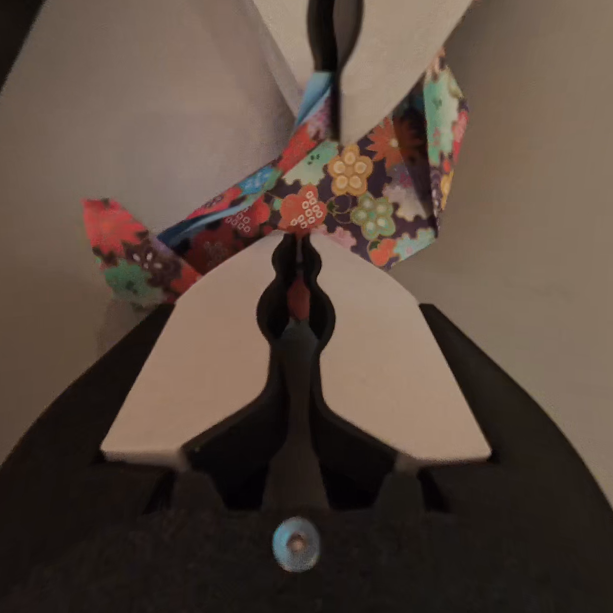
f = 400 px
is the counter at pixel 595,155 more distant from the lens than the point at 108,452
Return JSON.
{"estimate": true}
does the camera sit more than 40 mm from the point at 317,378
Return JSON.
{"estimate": true}
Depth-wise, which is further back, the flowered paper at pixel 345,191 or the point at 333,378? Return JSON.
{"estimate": "flowered paper at pixel 345,191"}
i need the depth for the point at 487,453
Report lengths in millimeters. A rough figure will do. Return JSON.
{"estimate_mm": 67}
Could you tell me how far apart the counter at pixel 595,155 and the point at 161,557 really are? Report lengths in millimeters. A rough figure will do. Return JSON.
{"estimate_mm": 181}
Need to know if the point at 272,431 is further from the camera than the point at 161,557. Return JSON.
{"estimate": true}
